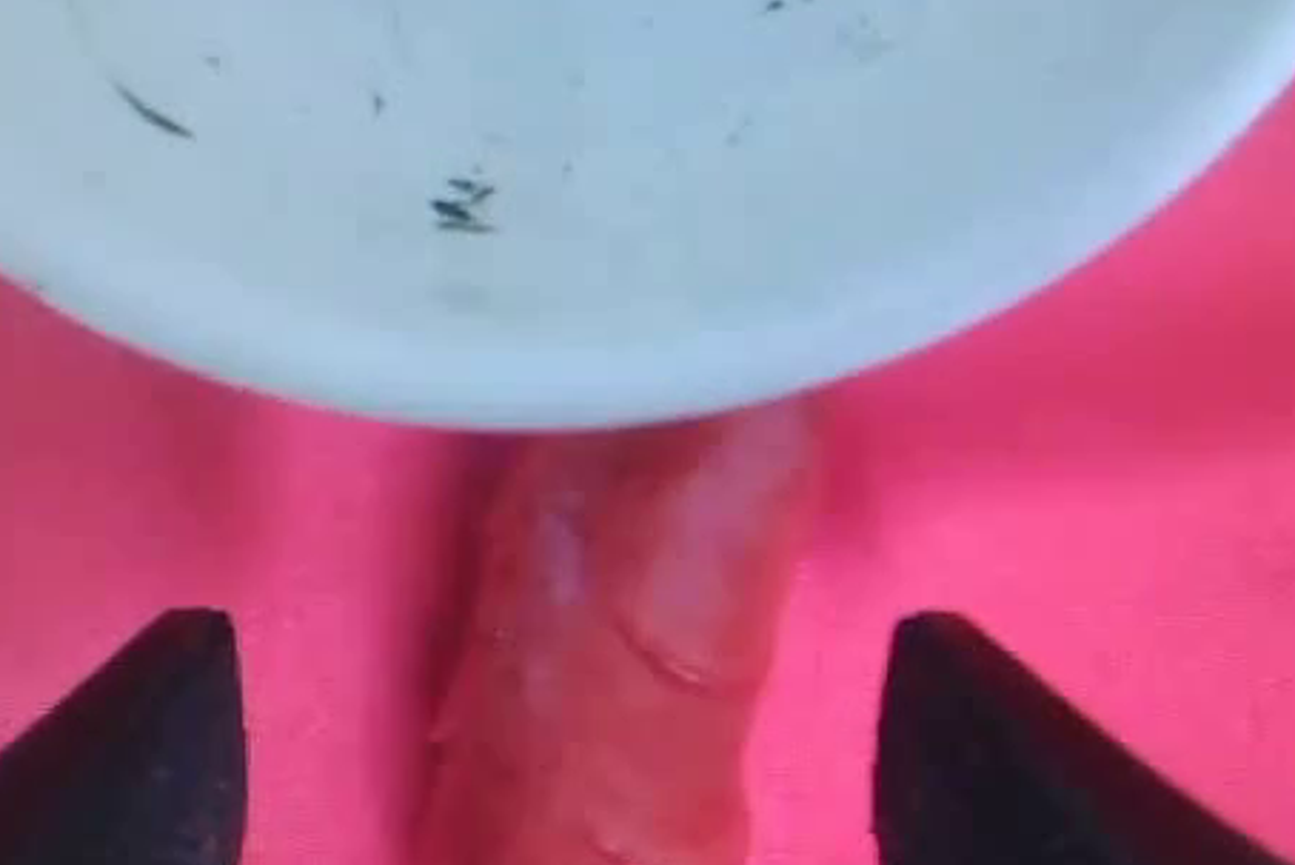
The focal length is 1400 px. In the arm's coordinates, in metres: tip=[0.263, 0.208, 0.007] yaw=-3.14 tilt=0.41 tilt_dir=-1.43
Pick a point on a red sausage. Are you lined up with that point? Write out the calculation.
Red sausage: at (583, 832)
Where the gripper would land: (574, 714)
Offset right in the image ≈ 0.001 m
Offset up in the image ≈ -0.008 m
Image right, in the arm's axes = (cos(yaw), sin(yaw)) = (cos(-3.14), sin(-3.14)) = (-1.000, -0.002)
Image up, in the arm's axes = (-sin(yaw), cos(yaw)) = (0.002, -1.000)
Move = offset right * image right + offset up * image up = 0.001 * (-1.000, -0.002) + (-0.008) * (0.002, -1.000) = (-0.001, 0.008) m
New position = tip + move = (0.263, 0.208) + (-0.001, 0.008) = (0.262, 0.216) m
Length of the move = sqrt((-0.001)^2 + 0.008^2) = 0.008 m
Lined up (within 0.02 m)? 0.008 < 0.02, so yes
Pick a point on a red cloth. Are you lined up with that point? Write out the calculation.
Red cloth: at (1185, 478)
Where the gripper would land: (574, 714)
Offset right in the image ≈ 0.060 m
Offset up in the image ≈ 0.020 m
Image right, in the arm's axes = (cos(yaw), sin(yaw)) = (cos(-3.14), sin(-3.14)) = (-1.000, -0.002)
Image up, in the arm's axes = (-sin(yaw), cos(yaw)) = (0.002, -1.000)
Move = offset right * image right + offset up * image up = 0.060 * (-1.000, -0.002) + 0.020 * (0.002, -1.000) = (-0.060, -0.020) m
New position = tip + move = (0.263, 0.208) + (-0.060, -0.020) = (0.203, 0.188) m
Length of the move = sqrt((-0.060)^2 + (-0.020)^2) = 0.063 m
Lined up (within 0.02 m)? 0.063 >= 0.02, so no
